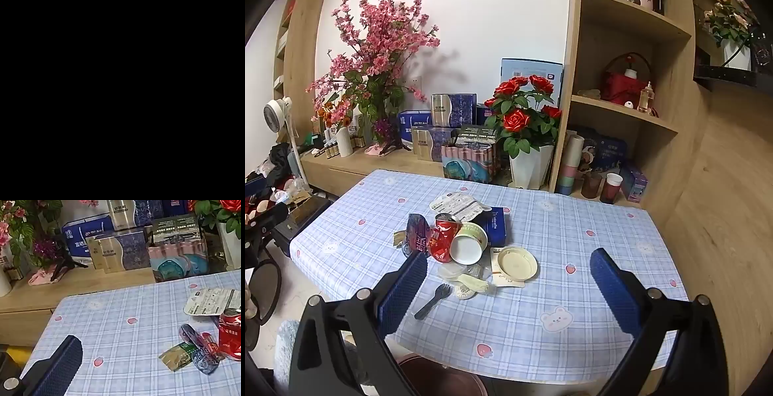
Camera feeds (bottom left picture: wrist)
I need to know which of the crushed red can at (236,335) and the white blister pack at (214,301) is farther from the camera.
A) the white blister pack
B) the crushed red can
A) the white blister pack
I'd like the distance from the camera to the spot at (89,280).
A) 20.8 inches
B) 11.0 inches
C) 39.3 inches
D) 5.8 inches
C) 39.3 inches
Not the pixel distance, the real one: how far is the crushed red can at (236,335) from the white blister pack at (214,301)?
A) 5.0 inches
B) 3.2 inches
A) 5.0 inches
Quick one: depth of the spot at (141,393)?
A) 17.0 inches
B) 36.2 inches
A) 17.0 inches
